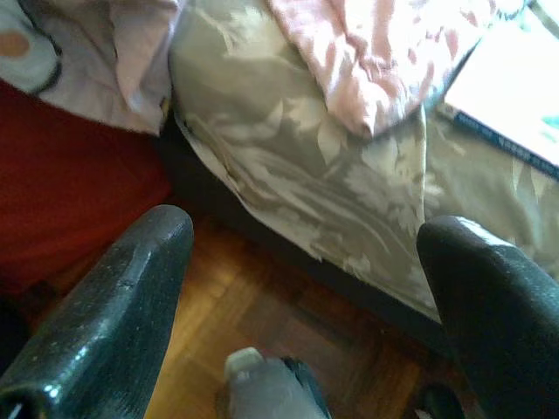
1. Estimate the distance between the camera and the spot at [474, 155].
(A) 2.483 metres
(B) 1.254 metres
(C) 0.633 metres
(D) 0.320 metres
D
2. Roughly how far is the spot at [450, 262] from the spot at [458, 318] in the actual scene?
0.013 metres
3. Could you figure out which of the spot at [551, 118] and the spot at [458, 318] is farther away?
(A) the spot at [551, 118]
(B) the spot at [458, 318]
A
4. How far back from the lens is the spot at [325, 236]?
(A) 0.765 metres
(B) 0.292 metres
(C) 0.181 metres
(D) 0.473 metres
D
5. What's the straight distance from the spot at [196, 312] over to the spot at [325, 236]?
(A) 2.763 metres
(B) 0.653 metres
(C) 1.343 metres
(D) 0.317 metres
D
